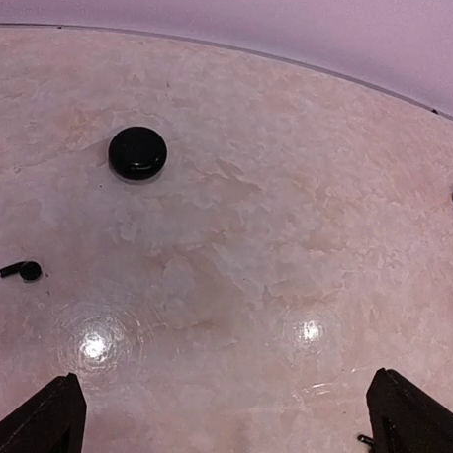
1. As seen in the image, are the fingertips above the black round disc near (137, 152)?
No.
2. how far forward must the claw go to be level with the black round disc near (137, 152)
About 21.0 cm.
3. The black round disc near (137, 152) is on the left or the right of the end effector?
Left for the black round disc near (137, 152).
